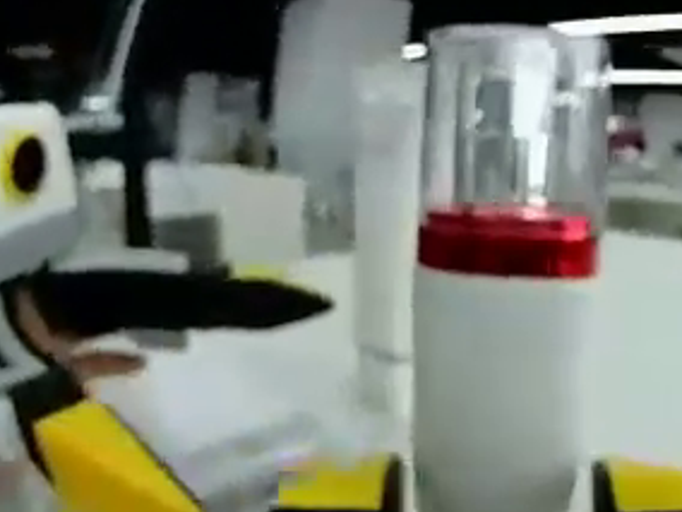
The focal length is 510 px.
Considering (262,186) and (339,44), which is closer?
(262,186)

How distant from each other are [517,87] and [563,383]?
5.8cm

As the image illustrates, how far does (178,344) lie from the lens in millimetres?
244

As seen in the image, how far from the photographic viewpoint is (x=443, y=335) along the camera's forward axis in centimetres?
9.9

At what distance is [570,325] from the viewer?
90 millimetres

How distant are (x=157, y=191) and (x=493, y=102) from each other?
202.5 centimetres

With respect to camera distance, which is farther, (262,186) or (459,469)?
(262,186)

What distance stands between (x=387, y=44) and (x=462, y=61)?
504.0 centimetres

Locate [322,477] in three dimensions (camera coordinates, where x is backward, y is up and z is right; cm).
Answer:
(-9.9, -4.5, -0.6)

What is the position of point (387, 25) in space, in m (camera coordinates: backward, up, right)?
(-4.666, 2.251, 0.354)

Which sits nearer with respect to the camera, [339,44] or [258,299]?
[258,299]

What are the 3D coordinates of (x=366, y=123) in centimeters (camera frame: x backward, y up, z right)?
(-26.8, 7.0, 1.2)

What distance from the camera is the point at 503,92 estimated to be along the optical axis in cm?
8.4

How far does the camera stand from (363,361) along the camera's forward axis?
0.946ft

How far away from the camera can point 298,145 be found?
475.1 cm

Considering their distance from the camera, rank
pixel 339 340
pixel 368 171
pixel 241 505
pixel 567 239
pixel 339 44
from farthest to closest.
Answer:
pixel 339 44 → pixel 339 340 → pixel 368 171 → pixel 241 505 → pixel 567 239

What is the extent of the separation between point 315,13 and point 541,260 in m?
5.01

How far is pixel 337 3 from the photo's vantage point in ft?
14.76

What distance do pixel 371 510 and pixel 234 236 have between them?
2021 millimetres

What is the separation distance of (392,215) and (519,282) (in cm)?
17.3

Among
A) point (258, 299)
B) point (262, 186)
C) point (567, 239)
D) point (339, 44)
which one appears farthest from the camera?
point (339, 44)

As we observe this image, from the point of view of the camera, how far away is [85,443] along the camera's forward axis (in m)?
0.11

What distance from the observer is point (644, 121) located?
443.5 cm
